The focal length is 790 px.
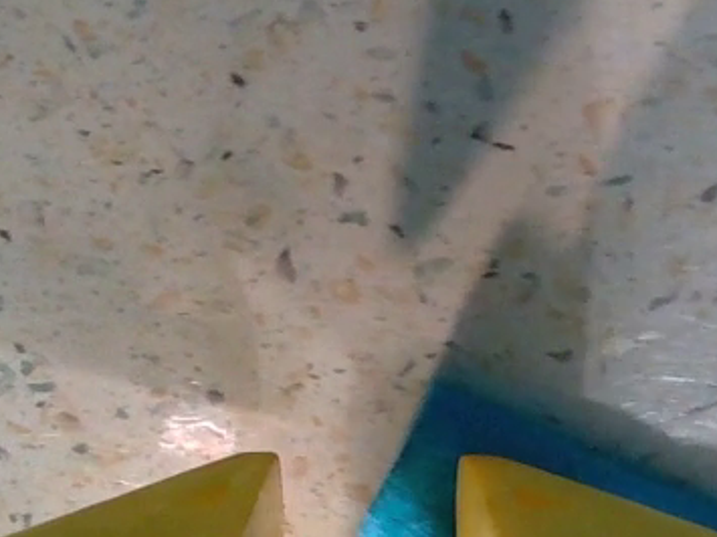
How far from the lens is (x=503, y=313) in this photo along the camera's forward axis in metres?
0.096

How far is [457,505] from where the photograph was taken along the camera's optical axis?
0.105 metres

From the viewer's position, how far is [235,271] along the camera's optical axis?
0.098m

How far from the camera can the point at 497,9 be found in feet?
0.272

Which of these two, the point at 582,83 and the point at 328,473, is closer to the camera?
the point at 582,83

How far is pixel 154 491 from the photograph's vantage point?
8.1 centimetres

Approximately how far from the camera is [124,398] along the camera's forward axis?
4.19 inches

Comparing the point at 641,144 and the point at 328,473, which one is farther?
the point at 328,473

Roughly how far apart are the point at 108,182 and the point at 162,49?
0.059 ft

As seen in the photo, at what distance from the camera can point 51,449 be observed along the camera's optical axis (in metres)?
0.111

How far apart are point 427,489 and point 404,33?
0.059 meters

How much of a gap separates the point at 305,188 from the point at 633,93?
0.126 feet

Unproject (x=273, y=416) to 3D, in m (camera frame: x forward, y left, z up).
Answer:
(0.105, 0.011, -0.019)

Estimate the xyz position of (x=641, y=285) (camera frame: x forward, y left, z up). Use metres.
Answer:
(0.093, -0.033, -0.002)

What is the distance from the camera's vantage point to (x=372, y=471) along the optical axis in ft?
0.350

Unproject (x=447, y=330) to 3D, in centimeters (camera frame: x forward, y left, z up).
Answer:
(9.8, -1.1, -0.7)

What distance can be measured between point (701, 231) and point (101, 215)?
0.071 metres

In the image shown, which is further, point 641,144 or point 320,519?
point 320,519

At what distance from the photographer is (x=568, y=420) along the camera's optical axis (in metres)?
0.101

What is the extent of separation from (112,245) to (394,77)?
0.041 m
